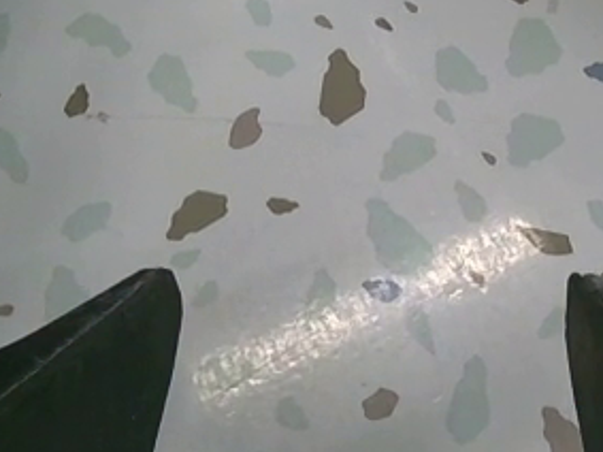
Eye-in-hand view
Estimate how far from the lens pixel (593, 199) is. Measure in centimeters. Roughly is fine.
~25 centimeters
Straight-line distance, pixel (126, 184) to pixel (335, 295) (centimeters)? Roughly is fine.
~7 centimeters
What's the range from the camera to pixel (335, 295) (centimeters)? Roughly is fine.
~24 centimeters
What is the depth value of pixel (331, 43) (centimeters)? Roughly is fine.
~26 centimeters
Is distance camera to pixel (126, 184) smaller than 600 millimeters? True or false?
true
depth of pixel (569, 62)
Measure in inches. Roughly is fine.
~11 inches
